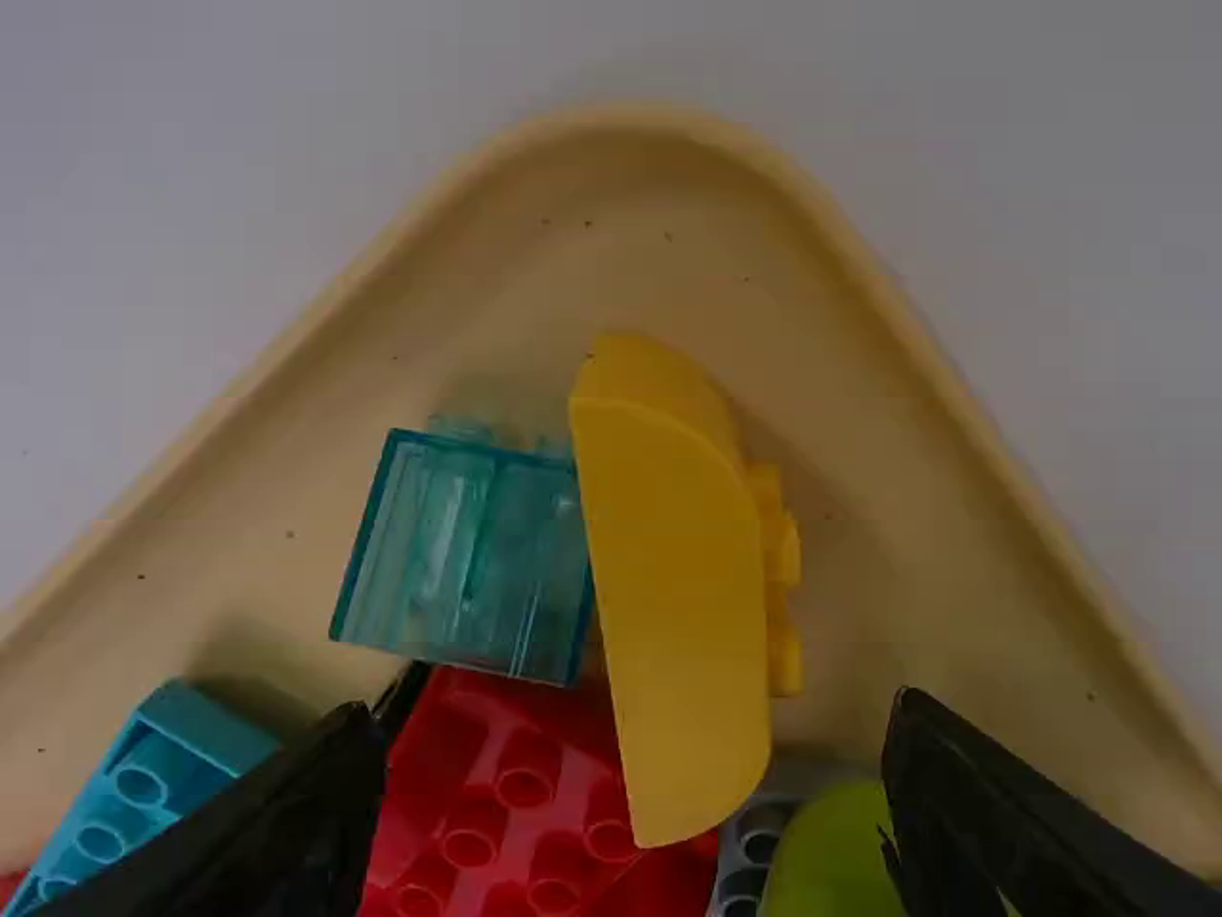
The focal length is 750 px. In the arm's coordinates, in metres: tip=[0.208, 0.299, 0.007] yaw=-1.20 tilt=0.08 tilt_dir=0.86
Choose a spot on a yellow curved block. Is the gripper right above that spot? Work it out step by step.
Yellow curved block: pixel (690, 526)
Where the gripper would land: (631, 722)
Error right in the picture ≈ 0.007 m
Error up in the picture ≈ 0.028 m
Picture right, in the arm's axes = (cos(yaw), sin(yaw)) = (cos(-1.20), sin(-1.20)) = (0.362, -0.932)
Picture up, in the arm's axes = (-sin(yaw), cos(yaw)) = (0.932, 0.362)
Move = error right * picture right + error up * picture up = 0.007 * (0.362, -0.932) + 0.028 * (0.932, 0.362) = (0.029, 0.004) m
Target = tip + move = (0.208, 0.299) + (0.029, 0.004) = (0.237, 0.303) m
Distance to move = sqrt(0.029^2 + 0.004^2) = 0.029 m
Lined up (within 0.02 m)? 0.029 >= 0.02, so no
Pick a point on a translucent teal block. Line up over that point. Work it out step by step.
Translucent teal block: pixel (468, 568)
Where the gripper would land: (631, 722)
Error right in the picture ≈ -0.023 m
Error up in the picture ≈ 0.016 m
Picture right, in the arm's axes = (cos(yaw), sin(yaw)) = (cos(-1.20), sin(-1.20)) = (0.362, -0.932)
Picture up, in the arm's axes = (-sin(yaw), cos(yaw)) = (0.932, 0.362)
Move = error right * picture right + error up * picture up = -0.023 * (0.362, -0.932) + 0.016 * (0.932, 0.362) = (0.007, 0.027) m
Target = tip + move = (0.208, 0.299) + (0.007, 0.027) = (0.215, 0.326) m
Distance to move = sqrt(0.007^2 + 0.027^2) = 0.028 m
Lined up before the move (within 0.02 m)? 0.028 >= 0.02, so no
